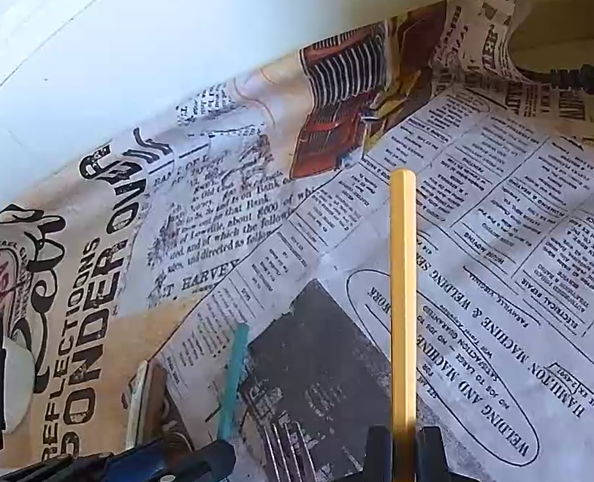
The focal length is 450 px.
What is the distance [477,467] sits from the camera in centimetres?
15.5

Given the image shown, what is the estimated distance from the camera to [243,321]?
0.849 feet

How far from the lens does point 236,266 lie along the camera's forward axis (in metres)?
0.287

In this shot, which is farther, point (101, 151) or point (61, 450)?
point (101, 151)

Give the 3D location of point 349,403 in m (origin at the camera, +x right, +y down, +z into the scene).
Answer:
(0.023, 0.075, 0.198)

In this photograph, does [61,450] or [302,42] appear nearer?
[61,450]

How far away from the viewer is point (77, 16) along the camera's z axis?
0.992ft

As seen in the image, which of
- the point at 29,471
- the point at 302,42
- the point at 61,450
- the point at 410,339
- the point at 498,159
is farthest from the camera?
the point at 302,42

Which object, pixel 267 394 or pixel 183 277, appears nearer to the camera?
pixel 267 394

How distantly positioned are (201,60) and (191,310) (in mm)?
201

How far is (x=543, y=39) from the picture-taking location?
0.923 feet

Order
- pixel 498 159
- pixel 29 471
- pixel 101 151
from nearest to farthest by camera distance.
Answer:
pixel 29 471, pixel 498 159, pixel 101 151

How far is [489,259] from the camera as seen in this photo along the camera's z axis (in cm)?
20.8

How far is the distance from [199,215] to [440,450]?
0.915 feet

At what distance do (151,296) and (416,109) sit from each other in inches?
8.98

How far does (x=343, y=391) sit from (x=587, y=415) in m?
0.112

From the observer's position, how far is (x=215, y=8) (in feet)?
1.019

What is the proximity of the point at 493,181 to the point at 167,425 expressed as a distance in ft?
0.769

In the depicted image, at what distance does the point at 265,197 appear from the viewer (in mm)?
315

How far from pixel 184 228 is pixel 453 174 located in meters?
0.197

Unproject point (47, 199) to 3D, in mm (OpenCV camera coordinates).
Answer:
(-258, -54, 413)

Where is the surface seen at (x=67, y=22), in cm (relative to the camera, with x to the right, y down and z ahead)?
(-19.5, -18.5, 30.5)

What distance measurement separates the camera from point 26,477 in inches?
6.73
